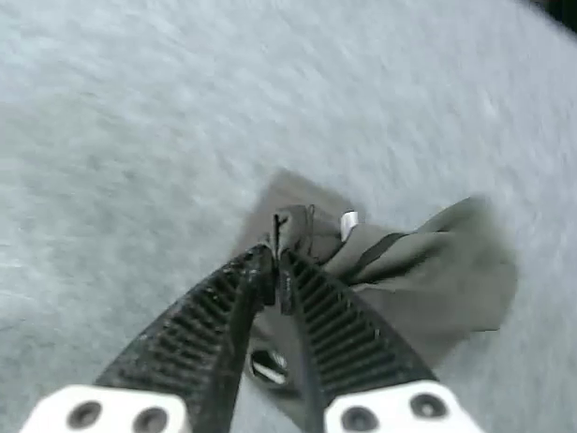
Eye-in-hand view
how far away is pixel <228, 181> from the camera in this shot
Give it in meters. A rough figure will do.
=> 0.35 m from the camera.
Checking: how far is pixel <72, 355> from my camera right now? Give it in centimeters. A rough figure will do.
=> The depth is 32 cm.
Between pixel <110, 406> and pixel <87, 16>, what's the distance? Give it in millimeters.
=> Somewhere around 384 mm.
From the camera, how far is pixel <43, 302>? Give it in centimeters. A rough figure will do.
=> Maybe 32 cm.
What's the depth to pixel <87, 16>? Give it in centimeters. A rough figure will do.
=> About 37 cm from the camera.
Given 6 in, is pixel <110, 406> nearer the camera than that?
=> yes
